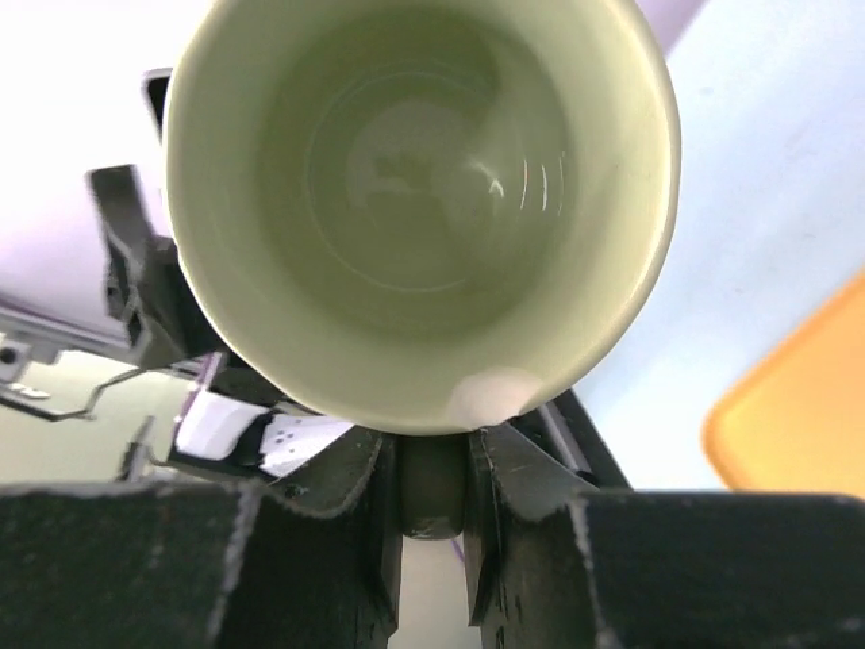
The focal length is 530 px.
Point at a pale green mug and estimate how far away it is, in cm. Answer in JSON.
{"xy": [422, 192], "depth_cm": 15.8}
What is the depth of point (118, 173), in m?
0.262
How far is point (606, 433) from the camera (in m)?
0.521
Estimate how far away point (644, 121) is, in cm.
10.9
